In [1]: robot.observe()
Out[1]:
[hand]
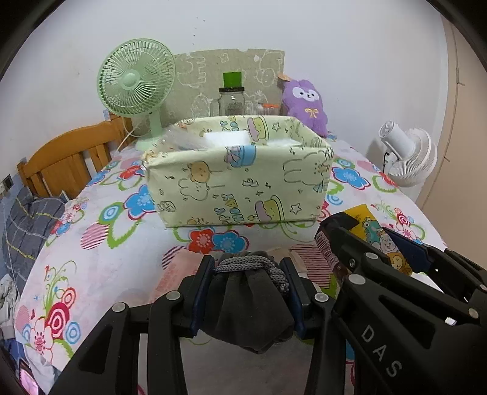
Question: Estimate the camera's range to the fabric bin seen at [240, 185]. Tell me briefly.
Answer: Roughly 18.5 cm.

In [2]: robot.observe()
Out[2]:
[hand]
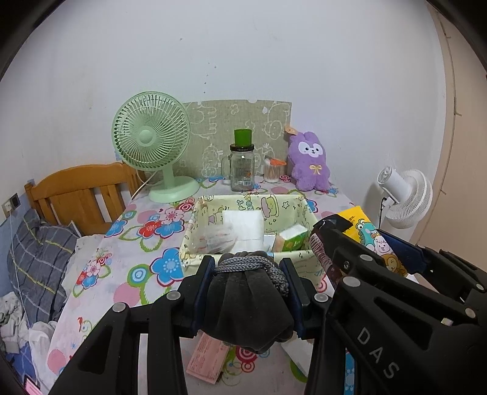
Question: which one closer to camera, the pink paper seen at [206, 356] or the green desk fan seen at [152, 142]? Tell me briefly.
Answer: The pink paper, I think.

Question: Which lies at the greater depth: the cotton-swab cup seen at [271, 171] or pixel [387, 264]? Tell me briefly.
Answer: The cotton-swab cup seen at [271, 171] is further away.

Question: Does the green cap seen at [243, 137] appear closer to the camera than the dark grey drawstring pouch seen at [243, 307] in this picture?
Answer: no

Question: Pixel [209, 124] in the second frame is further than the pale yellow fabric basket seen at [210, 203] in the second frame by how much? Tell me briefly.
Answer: Around 25.4 cm deeper.

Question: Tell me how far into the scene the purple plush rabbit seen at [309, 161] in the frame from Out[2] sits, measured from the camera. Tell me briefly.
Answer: Maybe 56.6 cm.

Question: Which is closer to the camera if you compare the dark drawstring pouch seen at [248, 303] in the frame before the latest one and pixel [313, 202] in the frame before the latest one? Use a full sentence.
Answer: The dark drawstring pouch seen at [248, 303] in the frame before the latest one is closer.

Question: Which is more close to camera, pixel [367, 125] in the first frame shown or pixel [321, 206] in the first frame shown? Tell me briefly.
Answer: Pixel [321, 206] in the first frame shown is closest.

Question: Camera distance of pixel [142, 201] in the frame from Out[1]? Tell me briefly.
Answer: 27.0 cm or so.

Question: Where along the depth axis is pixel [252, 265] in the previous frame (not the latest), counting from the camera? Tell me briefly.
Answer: Roughly 9.5 cm from the viewpoint.

